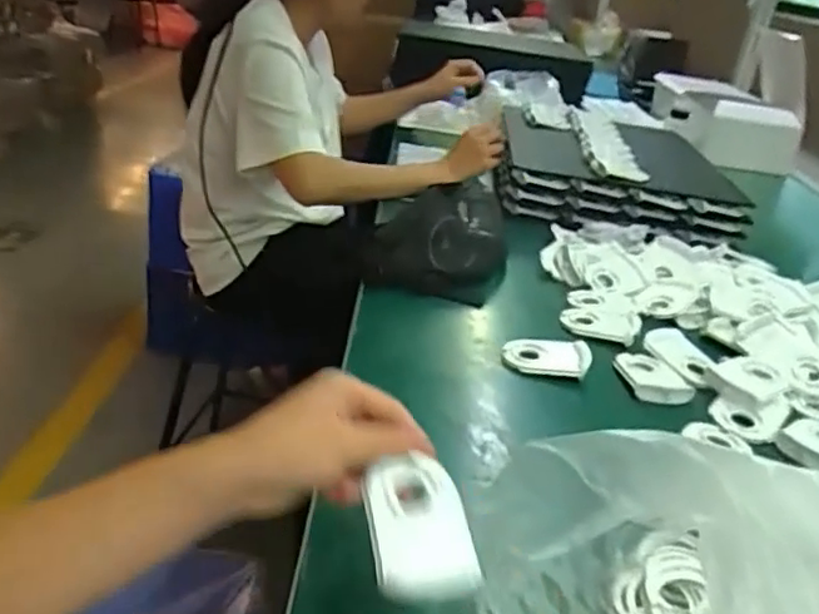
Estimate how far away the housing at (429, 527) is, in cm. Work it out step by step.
Edges: (409, 452), (434, 601)
Actual span ≈ 8.8 cm
Span in the image = √((434 − 409)² + (601 − 452)²) = 151 px
Focal length ≈ 740 px
Depth = focal length × actual span ÷ span in the image = 740 × 8.8 ÷ 151 = 43.1 cm
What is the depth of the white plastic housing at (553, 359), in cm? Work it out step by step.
Edges: (501, 357), (592, 360)
Actual span ≈ 9.2 cm
Span in the image = √((592 − 501)² + (360 − 357)²) = 91 px
Depth = focal length × actual span ÷ span in the image = 740 × 9.2 ÷ 91 = 74.8 cm
